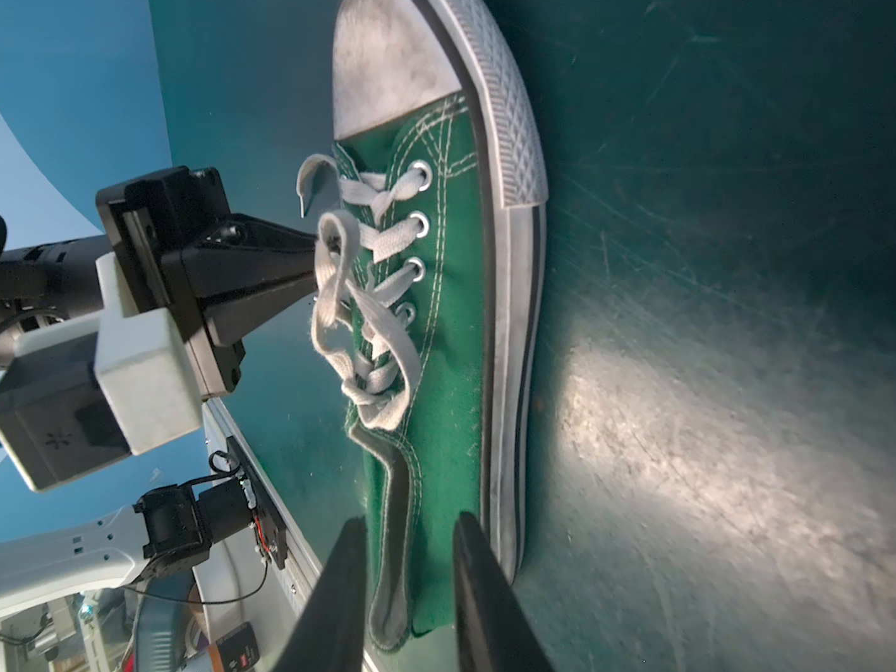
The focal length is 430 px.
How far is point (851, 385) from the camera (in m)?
0.098
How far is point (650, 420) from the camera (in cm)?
13.6
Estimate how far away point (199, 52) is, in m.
0.438
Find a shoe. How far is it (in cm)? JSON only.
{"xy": [429, 255], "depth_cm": 15.9}
